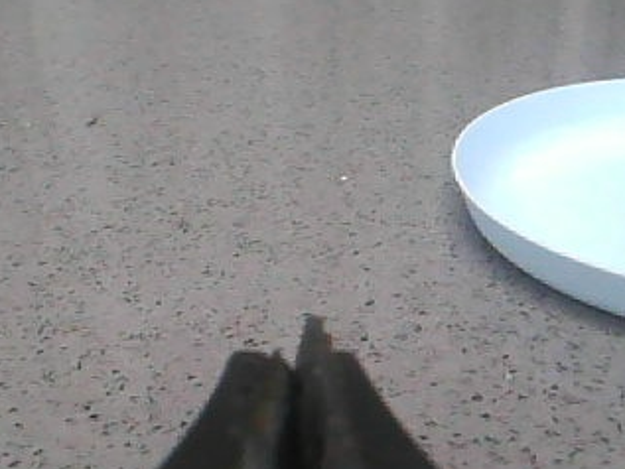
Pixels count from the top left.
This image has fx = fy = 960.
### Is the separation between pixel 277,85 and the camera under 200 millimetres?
No

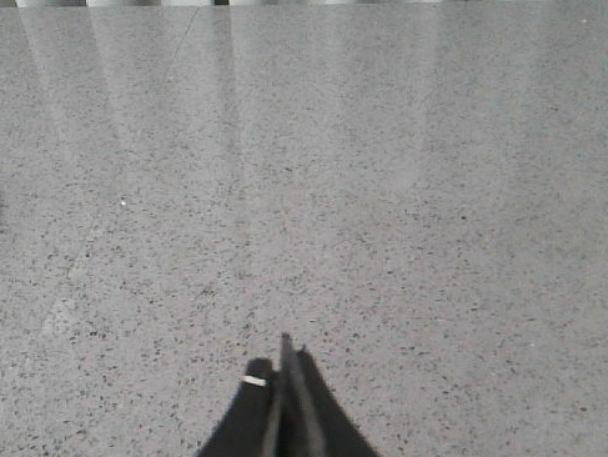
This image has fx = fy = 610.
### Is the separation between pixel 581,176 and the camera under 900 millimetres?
Yes

